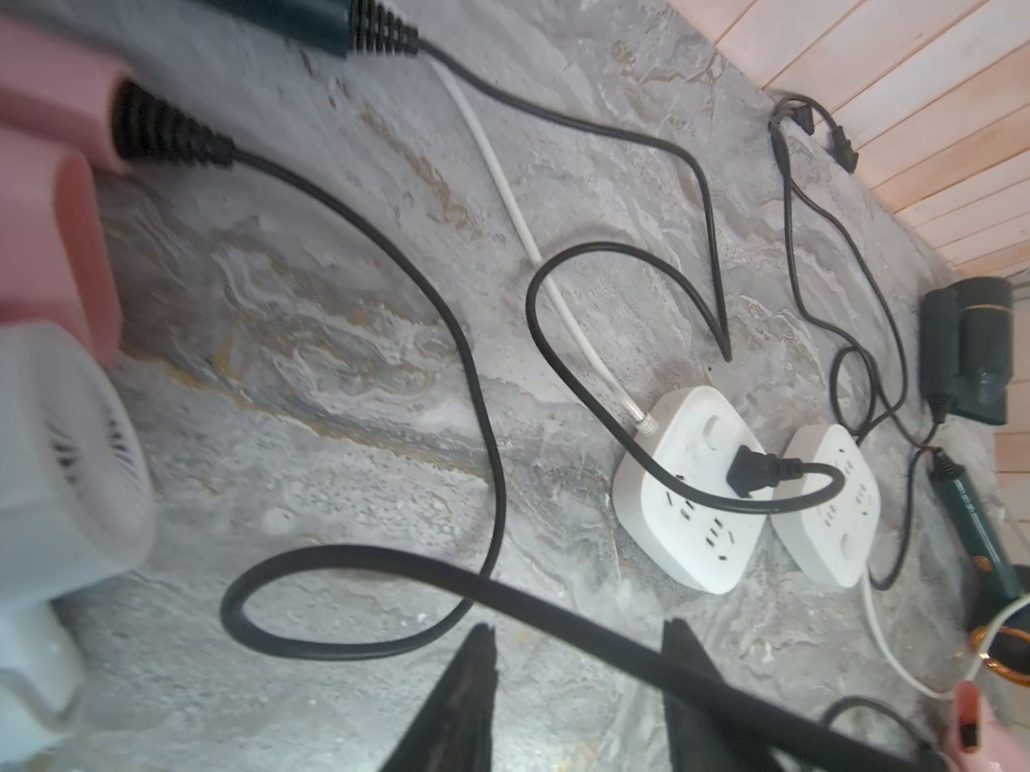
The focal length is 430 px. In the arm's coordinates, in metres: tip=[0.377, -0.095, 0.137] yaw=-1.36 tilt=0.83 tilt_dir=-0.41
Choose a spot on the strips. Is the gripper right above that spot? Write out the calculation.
Strips: pixel (709, 531)
Going straight down, the gripper lands at: (579, 639)
Error right in the image ~ 0.145 m
Error up in the image ~ 0.005 m
Image right, in the arm's axes = (cos(yaw), sin(yaw)) = (cos(-1.36), sin(-1.36)) = (0.209, -0.978)
Image up, in the arm's axes = (-sin(yaw), cos(yaw)) = (0.978, 0.209)
Move = error right * image right + error up * image up = 0.145 * (0.209, -0.978) + 0.005 * (0.978, 0.209) = (0.035, -0.141) m
Goal = tip + move = (0.377, -0.095) + (0.035, -0.141) = (0.412, -0.236) m
Distance to move = sqrt(0.035**2 + (-0.141)**2) = 0.145 m
Lined up (within 0.02 m)? 0.145 >= 0.02, so no
